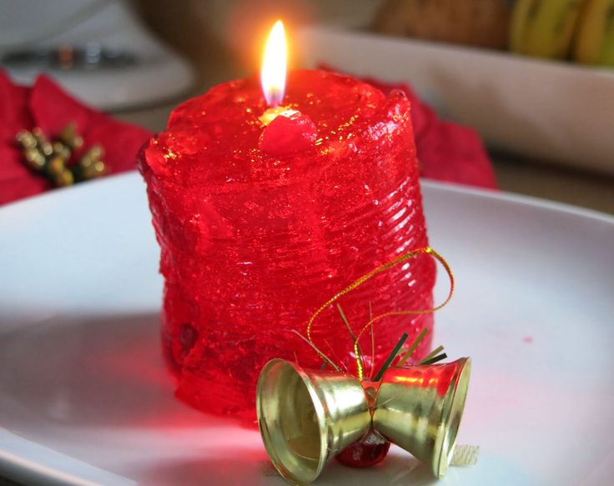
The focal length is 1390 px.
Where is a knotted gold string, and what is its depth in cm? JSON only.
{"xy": [389, 313], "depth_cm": 32.4}
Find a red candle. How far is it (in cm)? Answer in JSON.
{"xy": [283, 228], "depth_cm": 32.2}
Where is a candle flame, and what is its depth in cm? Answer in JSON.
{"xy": [274, 66], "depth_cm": 34.8}
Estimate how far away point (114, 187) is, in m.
0.434
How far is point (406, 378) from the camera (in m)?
0.298
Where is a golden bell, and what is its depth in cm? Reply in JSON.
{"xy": [424, 409], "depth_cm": 29.3}
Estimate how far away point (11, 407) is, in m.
0.330
